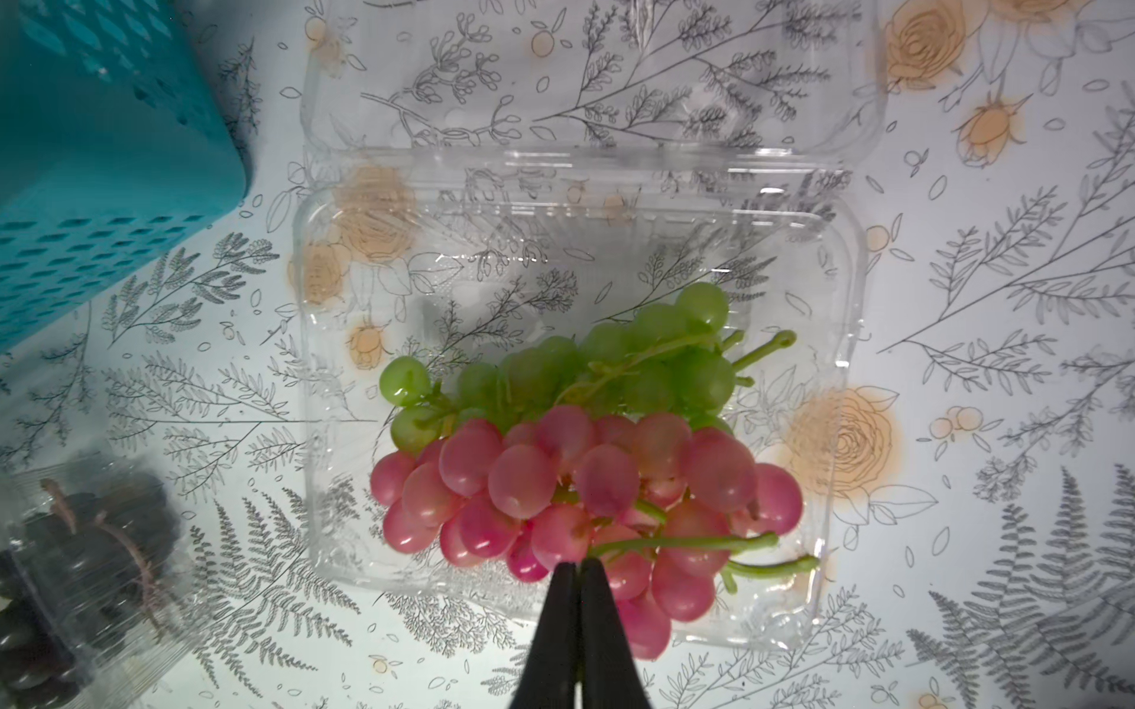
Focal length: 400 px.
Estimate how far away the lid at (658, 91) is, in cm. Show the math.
Physical size ≈ 23.6 cm
Opposite edges: (303, 91), (885, 91)
Apparent size = 885 − 303 = 582 px
Distance = focal length × physical size / apparent size = 400 × 23.6 / 582 = 16.2 cm
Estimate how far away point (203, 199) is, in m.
0.161
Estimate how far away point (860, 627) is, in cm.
17.6
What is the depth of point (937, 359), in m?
0.157
